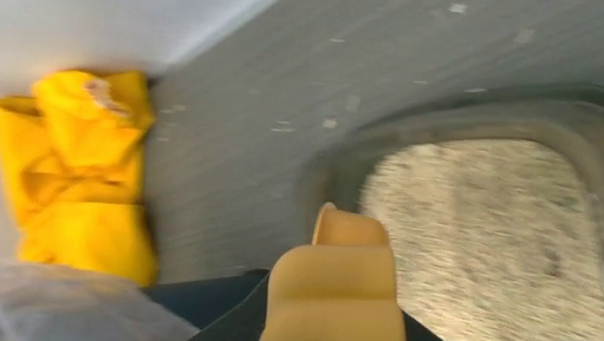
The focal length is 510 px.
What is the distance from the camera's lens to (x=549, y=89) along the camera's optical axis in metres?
0.35

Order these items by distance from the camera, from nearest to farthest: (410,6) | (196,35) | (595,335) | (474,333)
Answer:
(595,335) < (474,333) < (410,6) < (196,35)

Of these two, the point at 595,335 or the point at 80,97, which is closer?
the point at 595,335

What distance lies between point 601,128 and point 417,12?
23.4 centimetres

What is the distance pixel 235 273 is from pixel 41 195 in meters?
0.43

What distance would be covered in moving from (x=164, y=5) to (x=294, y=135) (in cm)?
23.0

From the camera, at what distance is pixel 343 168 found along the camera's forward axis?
41.2cm

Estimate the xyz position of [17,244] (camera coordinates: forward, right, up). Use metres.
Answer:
(0.884, -0.483, -0.128)

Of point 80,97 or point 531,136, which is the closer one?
point 531,136

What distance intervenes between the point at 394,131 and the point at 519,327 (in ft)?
0.53

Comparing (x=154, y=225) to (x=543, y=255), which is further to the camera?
(x=154, y=225)

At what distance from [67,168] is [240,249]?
0.40 m

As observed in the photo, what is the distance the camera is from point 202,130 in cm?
66.8

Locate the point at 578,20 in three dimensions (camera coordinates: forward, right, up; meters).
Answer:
(0.337, 0.184, 0.100)

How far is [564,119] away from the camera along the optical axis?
23.5cm

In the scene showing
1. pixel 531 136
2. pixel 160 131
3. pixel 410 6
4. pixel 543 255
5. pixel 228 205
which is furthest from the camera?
pixel 160 131

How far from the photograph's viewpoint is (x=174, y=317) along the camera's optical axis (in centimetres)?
39.2

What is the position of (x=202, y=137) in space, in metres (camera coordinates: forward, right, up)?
(0.667, -0.126, 0.041)

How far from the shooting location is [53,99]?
747 mm

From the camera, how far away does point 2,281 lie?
1.412 ft

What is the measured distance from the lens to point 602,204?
0.728 ft

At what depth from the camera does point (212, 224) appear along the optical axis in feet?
2.11

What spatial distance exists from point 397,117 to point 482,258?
148 millimetres
